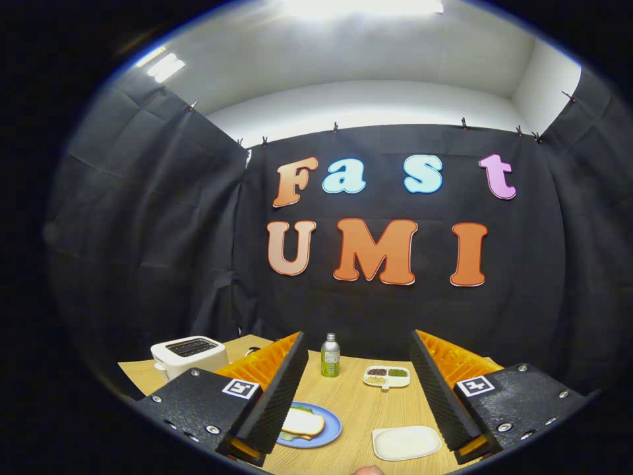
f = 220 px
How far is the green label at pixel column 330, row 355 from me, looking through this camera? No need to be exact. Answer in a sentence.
The green label at pixel column 330, row 355 is at a depth of 24 inches.
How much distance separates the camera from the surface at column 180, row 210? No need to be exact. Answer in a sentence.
Measured from the camera, the surface at column 180, row 210 is 42 inches away.
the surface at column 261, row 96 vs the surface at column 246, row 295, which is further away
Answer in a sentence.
Of the surface at column 261, row 96 and the surface at column 246, row 295, the more remote from the camera is the surface at column 261, row 96.
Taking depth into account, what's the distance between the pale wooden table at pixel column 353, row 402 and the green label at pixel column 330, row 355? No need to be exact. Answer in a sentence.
Measured in 3D, the distance from the pale wooden table at pixel column 353, row 402 to the green label at pixel column 330, row 355 is 8 inches.
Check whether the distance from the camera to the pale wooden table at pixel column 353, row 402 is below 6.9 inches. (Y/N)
N.
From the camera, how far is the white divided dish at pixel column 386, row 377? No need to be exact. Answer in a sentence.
Looking through the camera, the white divided dish at pixel column 386, row 377 is about 21 inches away.
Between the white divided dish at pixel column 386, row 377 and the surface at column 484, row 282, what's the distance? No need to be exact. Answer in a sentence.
In the real scene, the white divided dish at pixel column 386, row 377 and the surface at column 484, row 282 are separated by 23 inches, point to point.
